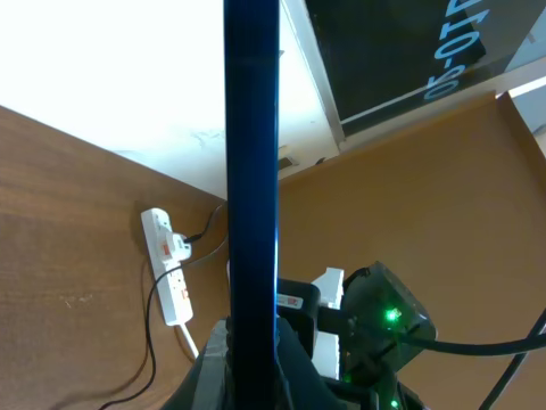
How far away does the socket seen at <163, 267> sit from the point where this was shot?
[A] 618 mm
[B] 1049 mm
[A]
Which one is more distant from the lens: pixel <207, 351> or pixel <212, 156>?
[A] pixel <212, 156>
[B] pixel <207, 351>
[A]
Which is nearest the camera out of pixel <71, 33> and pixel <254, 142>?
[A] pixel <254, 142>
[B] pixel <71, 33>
[A]
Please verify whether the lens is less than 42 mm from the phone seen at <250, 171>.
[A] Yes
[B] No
[B]
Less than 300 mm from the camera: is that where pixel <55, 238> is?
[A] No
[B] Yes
[A]
